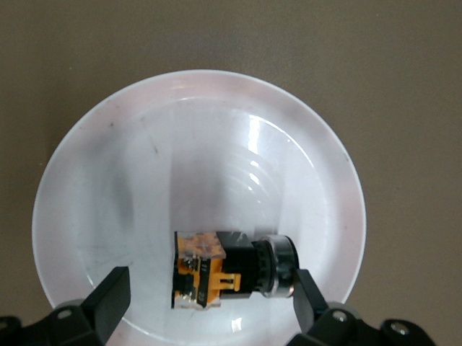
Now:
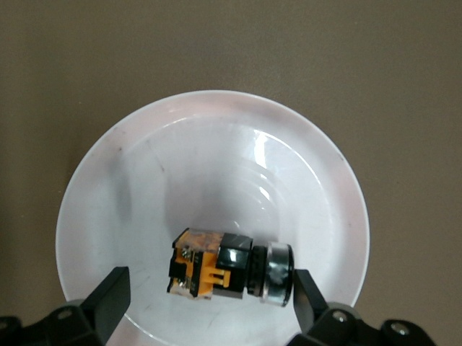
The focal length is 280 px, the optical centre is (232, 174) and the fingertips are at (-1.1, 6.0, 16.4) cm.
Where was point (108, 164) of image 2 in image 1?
[97, 139]
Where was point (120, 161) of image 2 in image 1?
[111, 137]
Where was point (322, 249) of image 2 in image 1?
[314, 248]
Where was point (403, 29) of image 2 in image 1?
[425, 28]
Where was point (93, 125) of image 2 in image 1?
[83, 94]
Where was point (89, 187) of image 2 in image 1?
[75, 162]
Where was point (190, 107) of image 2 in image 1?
[192, 87]
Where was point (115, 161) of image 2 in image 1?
[105, 137]
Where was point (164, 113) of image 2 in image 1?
[163, 90]
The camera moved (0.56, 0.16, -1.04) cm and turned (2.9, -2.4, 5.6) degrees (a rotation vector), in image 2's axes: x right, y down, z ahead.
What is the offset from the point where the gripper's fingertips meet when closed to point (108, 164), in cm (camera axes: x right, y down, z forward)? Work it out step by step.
Match in image 1: (97, 139)
Lens distortion: small
With the camera's turn undone = (97, 139) rotated by (-2.9, 2.4, -5.6) degrees = (110, 166)
Disparity in x = 110 - 108 = 2 px, too small to triangulate
Depth by eye ~ 16.6 cm
Right of the camera = (x - centre x) * depth / focal length = (108 - 232) * 16.6 / 280 = -7.4 cm
Down from the camera = (y - centre y) * depth / focal length = (164 - 174) * 16.6 / 280 = -0.6 cm
From the fingertips = (right, down, depth) - fingertips = (-7.4, -0.6, 16.6) - (-1.1, 6.0, 16.4) = (-6.3, -6.6, 0.2) cm
Between the fingers? no
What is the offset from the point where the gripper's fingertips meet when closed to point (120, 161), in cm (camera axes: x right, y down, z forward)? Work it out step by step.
Match in image 1: (111, 137)
Lens distortion: small
With the camera's turn undone = (111, 137) rotated by (-2.9, 2.4, -5.6) degrees = (123, 163)
Disparity in x = 123 - 120 = 3 px, too small to triangulate
Depth by eye ~ 16.9 cm
Right of the camera = (x - centre x) * depth / focal length = (120 - 232) * 16.9 / 280 = -6.8 cm
Down from the camera = (y - centre y) * depth / focal length = (161 - 174) * 16.9 / 280 = -0.8 cm
From the fingertips = (right, down, depth) - fingertips = (-6.8, -0.8, 16.9) - (-1.1, 6.0, 16.4) = (-5.7, -6.8, 0.5) cm
Between the fingers? no
